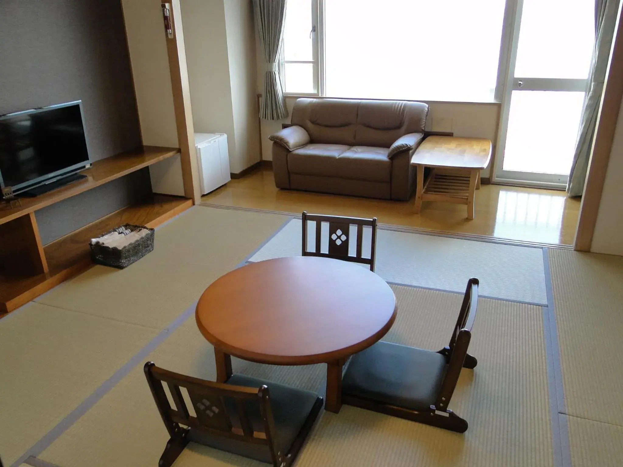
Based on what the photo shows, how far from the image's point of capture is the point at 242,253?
3.59m

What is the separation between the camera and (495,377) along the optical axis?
2.29 metres

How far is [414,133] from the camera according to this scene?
475cm

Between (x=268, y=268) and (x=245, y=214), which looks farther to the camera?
(x=245, y=214)

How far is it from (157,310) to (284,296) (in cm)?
114

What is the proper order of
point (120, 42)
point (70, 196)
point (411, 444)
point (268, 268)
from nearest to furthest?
1. point (411, 444)
2. point (268, 268)
3. point (70, 196)
4. point (120, 42)

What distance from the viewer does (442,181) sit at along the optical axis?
4723mm

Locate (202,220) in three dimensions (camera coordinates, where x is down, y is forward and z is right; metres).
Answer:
(-0.11, 4.23, -0.96)

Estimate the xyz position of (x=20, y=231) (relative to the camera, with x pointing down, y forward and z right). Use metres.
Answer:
(-0.01, 3.09, -1.87)

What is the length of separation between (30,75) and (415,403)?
3289 mm

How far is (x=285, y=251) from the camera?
361cm

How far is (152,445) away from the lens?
1.97 metres

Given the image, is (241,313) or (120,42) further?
(120,42)

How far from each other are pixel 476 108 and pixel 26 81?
12.9ft

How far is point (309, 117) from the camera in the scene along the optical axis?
516cm

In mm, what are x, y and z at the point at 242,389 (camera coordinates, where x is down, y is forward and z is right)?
(470, 1440, -206)

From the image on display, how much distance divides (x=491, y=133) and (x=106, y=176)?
143 inches

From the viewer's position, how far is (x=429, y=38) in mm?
4855

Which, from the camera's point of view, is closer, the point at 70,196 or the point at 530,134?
the point at 70,196

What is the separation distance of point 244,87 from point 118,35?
4.83 ft

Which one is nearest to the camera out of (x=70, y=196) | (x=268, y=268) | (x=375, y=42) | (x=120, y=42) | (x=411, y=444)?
(x=411, y=444)

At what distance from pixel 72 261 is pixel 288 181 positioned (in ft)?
7.29

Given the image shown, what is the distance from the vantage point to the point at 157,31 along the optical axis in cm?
415
